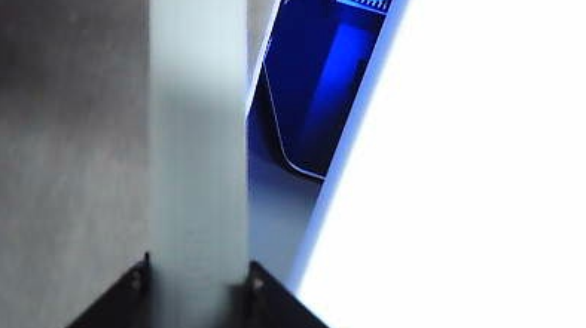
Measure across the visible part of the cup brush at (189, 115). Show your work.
Actual size ≈ 1.7 cm
Edges: (149, 115), (244, 115)
Size in the image = 244 − 149 = 95 px
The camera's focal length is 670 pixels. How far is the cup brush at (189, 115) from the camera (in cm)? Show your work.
Depth = focal length × actual size ÷ size in the image = 670 × 1.7 ÷ 95 = 12.0 cm
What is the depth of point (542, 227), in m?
0.248
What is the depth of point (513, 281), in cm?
25.3
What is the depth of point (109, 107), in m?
0.247
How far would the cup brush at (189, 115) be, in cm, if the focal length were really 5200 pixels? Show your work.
Depth = focal length × actual size ÷ size in the image = 5200 × 1.7 ÷ 95 = 93.1 cm
